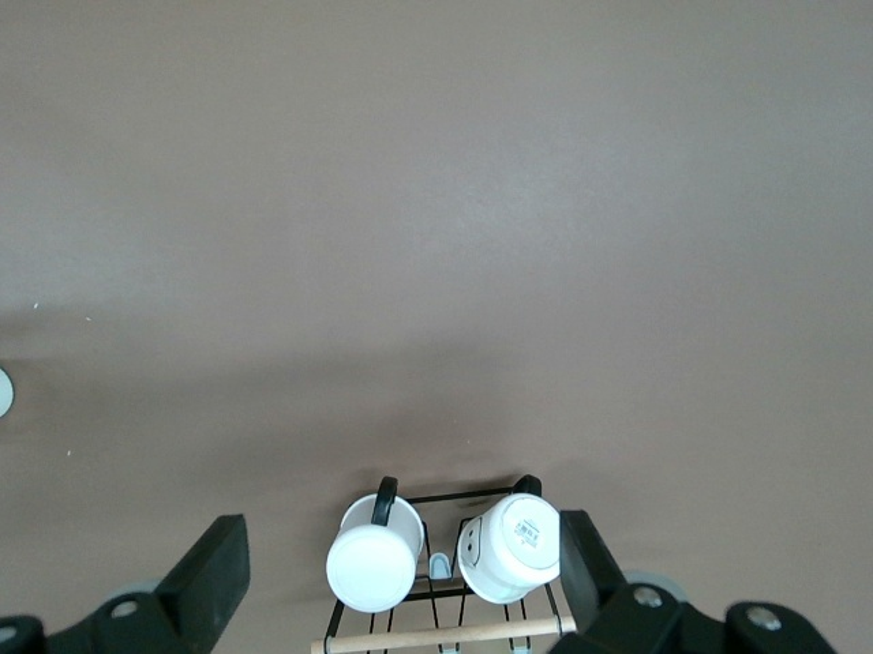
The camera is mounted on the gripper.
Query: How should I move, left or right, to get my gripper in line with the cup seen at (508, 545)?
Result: The answer is right.
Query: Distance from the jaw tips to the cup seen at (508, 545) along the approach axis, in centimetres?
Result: About 31.6 centimetres.
